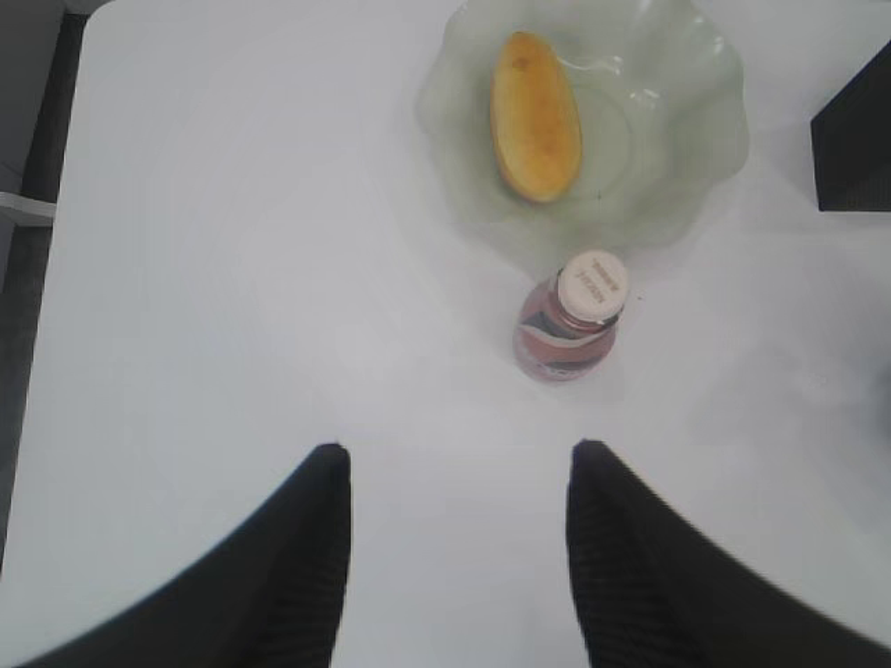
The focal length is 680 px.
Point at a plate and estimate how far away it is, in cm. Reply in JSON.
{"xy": [667, 152], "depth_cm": 49.5}
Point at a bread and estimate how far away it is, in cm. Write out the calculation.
Pixel: (532, 118)
Opposite edges: (524, 33), (545, 202)
Apparent size = √((545 - 524)² + (202 - 33)²) = 170 px
Physical size ≈ 11.7 cm
Depth = focal length × physical size / apparent size = 680 × 11.7 / 170 = 46.8 cm
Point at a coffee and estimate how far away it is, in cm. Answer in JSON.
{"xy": [571, 317], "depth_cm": 33.0}
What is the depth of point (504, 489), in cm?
45.5
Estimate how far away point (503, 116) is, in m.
0.454
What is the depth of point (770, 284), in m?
0.480
